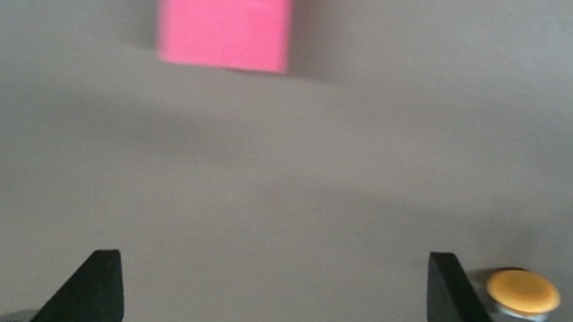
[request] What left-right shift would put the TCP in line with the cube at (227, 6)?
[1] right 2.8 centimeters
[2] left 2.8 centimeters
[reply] [2] left 2.8 centimeters
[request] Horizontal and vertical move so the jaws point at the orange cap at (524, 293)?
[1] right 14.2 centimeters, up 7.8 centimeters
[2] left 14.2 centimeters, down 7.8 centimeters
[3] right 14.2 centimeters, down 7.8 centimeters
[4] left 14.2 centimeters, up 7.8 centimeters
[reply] [3] right 14.2 centimeters, down 7.8 centimeters
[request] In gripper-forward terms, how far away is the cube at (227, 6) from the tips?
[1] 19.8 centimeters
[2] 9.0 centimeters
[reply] [2] 9.0 centimeters
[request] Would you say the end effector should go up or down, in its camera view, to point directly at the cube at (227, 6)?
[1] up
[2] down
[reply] [1] up
